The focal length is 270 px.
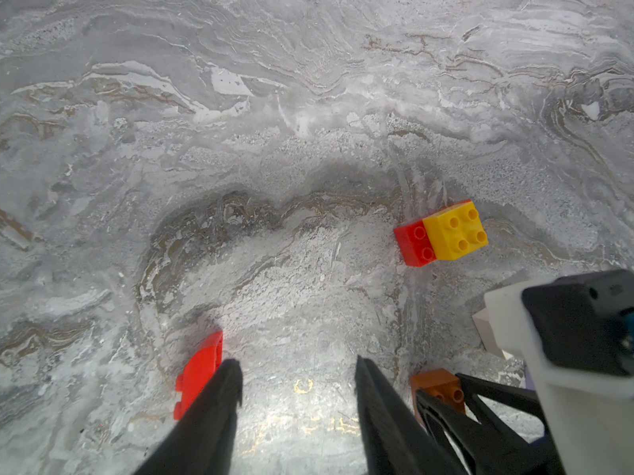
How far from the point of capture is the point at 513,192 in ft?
0.84

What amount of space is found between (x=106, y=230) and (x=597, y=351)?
0.872ft

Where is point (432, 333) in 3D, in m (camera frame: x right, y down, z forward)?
(0.095, 0.074, 0.233)

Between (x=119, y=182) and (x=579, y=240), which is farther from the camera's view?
(x=579, y=240)

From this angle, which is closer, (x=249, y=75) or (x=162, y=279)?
(x=162, y=279)

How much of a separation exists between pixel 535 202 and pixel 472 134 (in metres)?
0.08

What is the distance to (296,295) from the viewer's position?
0.693 ft

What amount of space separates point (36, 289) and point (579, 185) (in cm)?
46.6

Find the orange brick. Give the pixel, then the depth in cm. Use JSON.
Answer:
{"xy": [437, 386], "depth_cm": 20.9}

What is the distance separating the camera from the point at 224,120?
8.11 inches

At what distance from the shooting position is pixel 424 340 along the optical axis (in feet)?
0.76

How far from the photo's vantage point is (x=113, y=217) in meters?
0.19

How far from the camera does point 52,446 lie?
17.3cm

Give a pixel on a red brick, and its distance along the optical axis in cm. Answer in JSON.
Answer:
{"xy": [199, 370], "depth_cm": 16.6}

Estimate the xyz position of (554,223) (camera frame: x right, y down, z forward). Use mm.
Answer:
(220, -13, 264)

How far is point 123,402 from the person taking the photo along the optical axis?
0.18m

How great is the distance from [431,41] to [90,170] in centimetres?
30.9

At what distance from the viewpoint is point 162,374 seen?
0.19m
